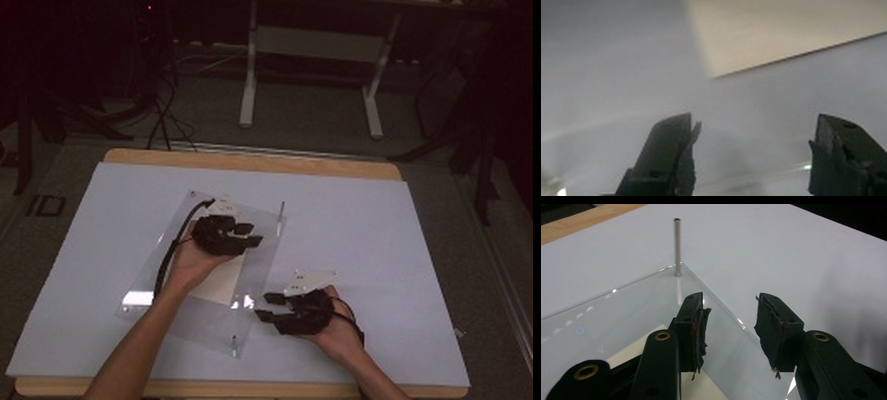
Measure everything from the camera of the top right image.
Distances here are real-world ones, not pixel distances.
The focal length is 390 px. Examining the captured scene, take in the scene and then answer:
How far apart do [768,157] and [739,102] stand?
0.030 meters

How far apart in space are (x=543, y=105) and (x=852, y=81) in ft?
0.466

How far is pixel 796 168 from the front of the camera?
0.484 feet

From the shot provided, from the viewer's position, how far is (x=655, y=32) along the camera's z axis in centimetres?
20.6

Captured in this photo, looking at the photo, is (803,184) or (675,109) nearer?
(803,184)

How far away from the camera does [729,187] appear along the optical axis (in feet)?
0.479

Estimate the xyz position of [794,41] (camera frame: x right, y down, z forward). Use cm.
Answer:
(3.9, -2.7, 18.9)

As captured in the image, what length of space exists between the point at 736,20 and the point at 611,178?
102 mm

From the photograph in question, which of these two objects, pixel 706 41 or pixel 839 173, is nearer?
pixel 839 173

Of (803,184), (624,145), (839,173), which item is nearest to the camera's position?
(839,173)

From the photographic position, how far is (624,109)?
0.176m

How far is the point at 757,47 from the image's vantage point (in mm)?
190

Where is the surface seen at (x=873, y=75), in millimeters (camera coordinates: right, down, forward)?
(70, -10, 170)

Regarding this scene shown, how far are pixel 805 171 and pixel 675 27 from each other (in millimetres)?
104

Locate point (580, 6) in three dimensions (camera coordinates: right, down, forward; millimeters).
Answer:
(-76, -52, 227)

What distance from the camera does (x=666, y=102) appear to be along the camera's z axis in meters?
0.176

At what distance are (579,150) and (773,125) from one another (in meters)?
0.084

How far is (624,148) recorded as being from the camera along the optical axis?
0.534 ft

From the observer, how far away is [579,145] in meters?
0.167

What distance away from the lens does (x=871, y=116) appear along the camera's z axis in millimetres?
158

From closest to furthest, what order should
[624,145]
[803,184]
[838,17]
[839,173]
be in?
[839,173] → [803,184] → [624,145] → [838,17]

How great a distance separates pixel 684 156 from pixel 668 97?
0.307ft

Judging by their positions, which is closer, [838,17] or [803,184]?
[803,184]
